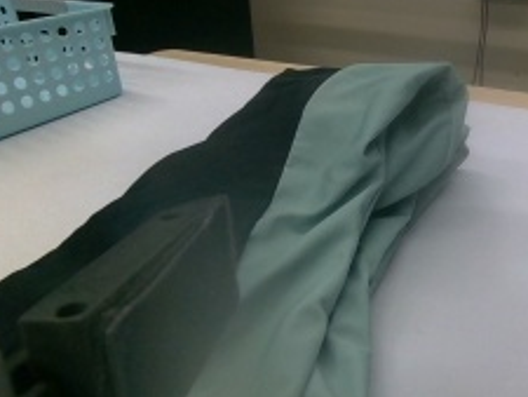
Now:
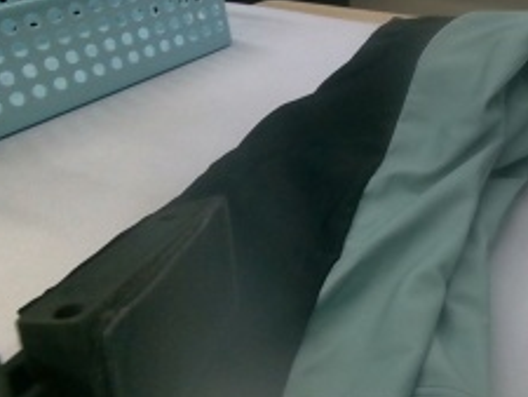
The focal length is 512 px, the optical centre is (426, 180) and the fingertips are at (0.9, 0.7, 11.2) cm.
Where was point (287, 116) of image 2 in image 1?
[175, 164]
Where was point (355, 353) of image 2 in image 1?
[238, 389]
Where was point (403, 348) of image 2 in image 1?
[284, 380]
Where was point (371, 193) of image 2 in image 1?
[258, 235]
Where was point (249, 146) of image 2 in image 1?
[135, 195]
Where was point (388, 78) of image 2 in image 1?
[276, 126]
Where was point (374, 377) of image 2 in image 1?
out of view
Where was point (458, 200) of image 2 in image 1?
[339, 238]
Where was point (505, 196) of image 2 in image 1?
[388, 233]
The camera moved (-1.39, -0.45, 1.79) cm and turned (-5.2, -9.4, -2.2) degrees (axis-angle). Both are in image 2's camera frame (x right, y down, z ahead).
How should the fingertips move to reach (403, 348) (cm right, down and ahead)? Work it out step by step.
Match in image 1: (284, 380)
Lens distortion: small
Without the rotation = (284, 380) rotated by (5.2, 9.4, 2.2) degrees = (368, 319)
Disparity in x = 368 - 403 = -35 px
Pixels from centre = 368 - 426 = -58 px
Depth = (focal length * move right - pixels from centre * move ahead) / disparity = (512 * (-1.39) - (-58) * 1.79) / (-35) = (-711.68 - (-103.82)) / (-35) = -607.86 / (-35) = 17.4 cm
Right of the camera = (x - centre x) * depth / focal length = (403 - 426) * 17.4 / 512 = -0.8 cm
Down from the camera = (y - centre y) * depth / focal length = (348 - 180) * 17.4 / 512 = 5.7 cm
Offset = (right, down, depth) - fingertips = (-0.8, 5.7, 17.4) - (0.9, 0.7, 11.2) = (-1.7, 5.0, 6.2) cm
Between the fingers? no
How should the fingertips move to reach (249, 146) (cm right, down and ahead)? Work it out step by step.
Match in image 1: (135, 195)
Lens distortion: small, but the point shifts too little to triangulate reliably
Estimated depth: about 26.5 cm
Right of the camera = (x - centre x) * depth / focal length = (249 - 426) * 26.5 / 512 = -9.2 cm
Down from the camera = (y - centre y) * depth / focal length = (146 - 180) * 26.5 / 512 = -1.8 cm
Offset = (right, down, depth) - fingertips = (-9.2, -1.8, 26.5) - (0.9, 0.7, 11.2) = (-10.1, -2.5, 15.3) cm
Between the fingers? no
